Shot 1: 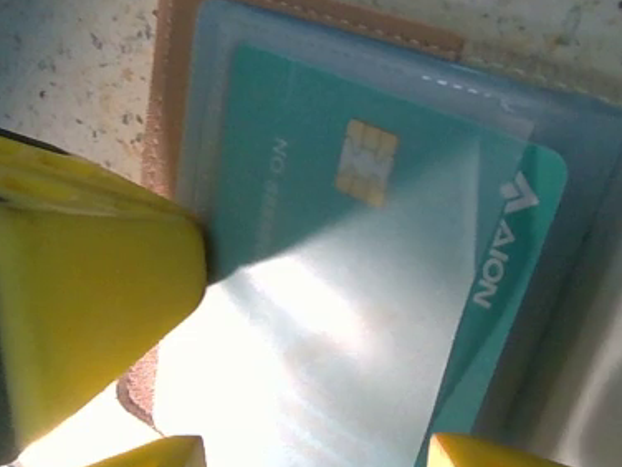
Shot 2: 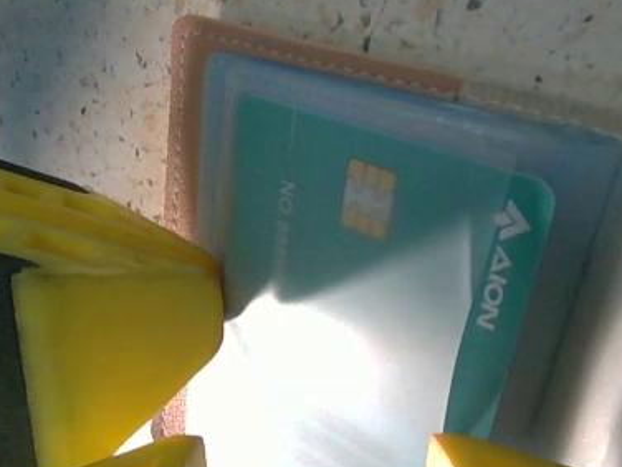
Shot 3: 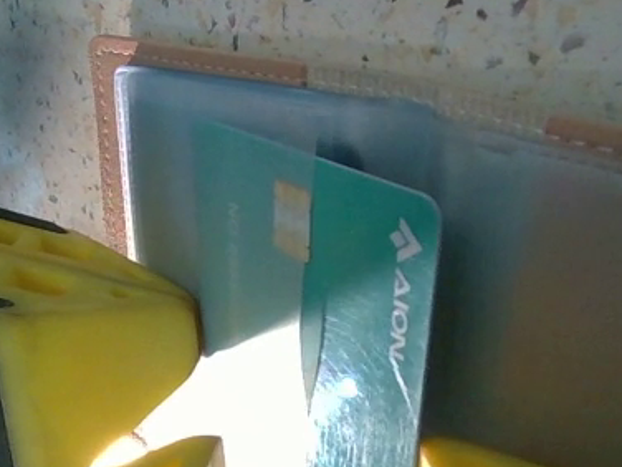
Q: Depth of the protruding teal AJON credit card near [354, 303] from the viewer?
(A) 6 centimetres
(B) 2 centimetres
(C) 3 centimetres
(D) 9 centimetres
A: (D)
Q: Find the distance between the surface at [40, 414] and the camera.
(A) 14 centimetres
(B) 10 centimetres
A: (B)
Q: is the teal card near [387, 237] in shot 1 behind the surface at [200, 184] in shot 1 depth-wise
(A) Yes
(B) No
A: (B)
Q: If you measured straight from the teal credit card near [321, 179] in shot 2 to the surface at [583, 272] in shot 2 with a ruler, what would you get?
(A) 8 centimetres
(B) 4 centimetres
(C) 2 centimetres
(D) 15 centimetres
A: (B)
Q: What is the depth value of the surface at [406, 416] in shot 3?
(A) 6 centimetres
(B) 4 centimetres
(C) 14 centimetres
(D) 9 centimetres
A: (D)
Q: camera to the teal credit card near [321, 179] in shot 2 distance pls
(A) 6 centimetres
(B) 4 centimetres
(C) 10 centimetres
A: (C)
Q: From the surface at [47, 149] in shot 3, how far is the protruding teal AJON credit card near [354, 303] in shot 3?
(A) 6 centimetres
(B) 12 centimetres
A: (B)
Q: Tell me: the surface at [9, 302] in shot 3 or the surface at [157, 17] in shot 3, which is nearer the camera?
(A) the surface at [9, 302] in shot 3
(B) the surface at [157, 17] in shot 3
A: (A)
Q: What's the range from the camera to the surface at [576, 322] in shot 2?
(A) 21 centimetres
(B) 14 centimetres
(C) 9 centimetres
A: (C)
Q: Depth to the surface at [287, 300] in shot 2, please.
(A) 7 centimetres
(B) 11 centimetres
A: (B)
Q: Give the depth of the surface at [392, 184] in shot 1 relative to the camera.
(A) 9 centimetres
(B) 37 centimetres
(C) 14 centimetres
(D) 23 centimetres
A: (A)
